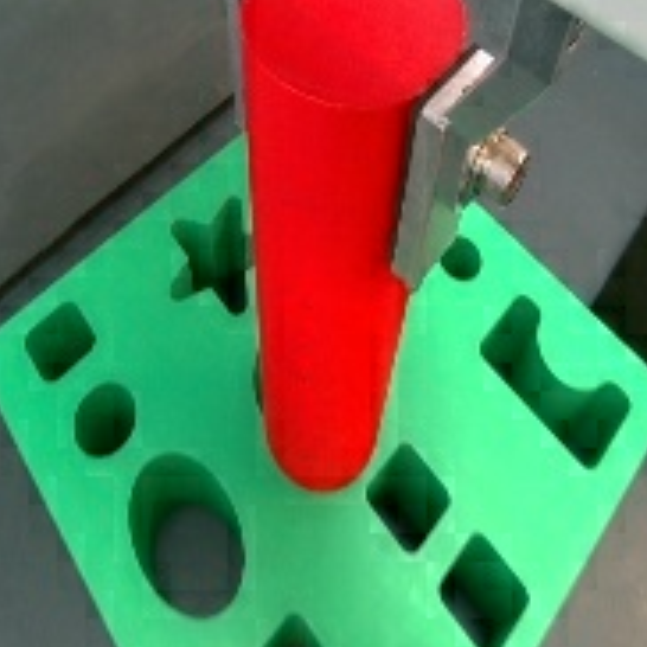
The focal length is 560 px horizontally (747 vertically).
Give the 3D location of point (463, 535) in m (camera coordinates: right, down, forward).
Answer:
(0.056, 0.064, 0.229)

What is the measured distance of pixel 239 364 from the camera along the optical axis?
255 mm

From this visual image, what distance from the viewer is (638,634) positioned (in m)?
0.267

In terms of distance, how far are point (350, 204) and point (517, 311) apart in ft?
0.615

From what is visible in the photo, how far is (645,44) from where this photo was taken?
6.7 centimetres

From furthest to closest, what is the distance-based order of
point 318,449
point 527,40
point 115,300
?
point 115,300 → point 318,449 → point 527,40

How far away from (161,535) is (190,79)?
0.746ft

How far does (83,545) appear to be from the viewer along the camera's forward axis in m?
0.218

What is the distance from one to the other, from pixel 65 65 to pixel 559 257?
318 millimetres

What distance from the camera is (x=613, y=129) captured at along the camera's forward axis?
40.7cm

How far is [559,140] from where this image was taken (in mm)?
399

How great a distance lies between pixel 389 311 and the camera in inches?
6.17

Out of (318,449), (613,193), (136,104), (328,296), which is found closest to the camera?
(328,296)

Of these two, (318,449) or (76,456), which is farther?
(76,456)

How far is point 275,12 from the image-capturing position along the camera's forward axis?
0.118m

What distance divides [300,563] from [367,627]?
31mm

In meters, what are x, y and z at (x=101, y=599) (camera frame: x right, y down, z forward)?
(-0.084, 0.078, 0.211)

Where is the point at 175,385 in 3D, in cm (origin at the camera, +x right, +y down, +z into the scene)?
(-6.6, 2.1, 24.9)

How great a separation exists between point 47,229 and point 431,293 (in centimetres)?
22.9

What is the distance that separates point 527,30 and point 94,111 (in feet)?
1.001

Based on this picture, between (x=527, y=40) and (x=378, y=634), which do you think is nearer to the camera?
(x=527, y=40)

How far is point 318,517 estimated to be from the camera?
0.752ft

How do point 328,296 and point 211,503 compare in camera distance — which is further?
point 211,503
